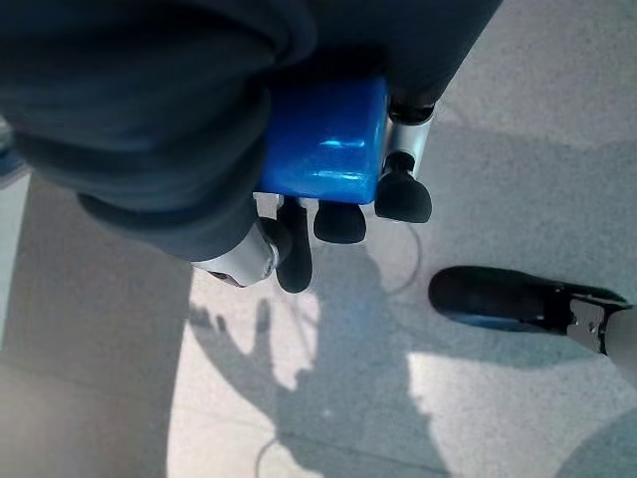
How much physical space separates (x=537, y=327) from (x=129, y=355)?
0.534 metres

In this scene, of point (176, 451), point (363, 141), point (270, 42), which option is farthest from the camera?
point (176, 451)

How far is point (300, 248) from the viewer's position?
0.137m

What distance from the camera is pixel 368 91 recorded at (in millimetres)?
86

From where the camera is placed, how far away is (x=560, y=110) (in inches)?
14.89

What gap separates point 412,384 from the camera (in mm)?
392

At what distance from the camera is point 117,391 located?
47.3 centimetres

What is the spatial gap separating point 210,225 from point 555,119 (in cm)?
47.1

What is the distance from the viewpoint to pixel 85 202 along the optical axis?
0.071 meters

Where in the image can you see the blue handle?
(323, 139)

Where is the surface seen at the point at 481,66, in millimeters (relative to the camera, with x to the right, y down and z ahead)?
(226, -238, 402)

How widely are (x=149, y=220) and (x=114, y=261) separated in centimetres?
49.6

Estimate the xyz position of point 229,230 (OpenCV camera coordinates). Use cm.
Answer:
(-2.0, -0.6, 8.5)

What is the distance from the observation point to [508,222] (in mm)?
385

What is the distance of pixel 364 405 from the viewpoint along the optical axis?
1.308ft

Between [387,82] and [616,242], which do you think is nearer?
[387,82]

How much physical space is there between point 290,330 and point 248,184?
37.2 cm

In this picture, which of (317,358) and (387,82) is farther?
(317,358)
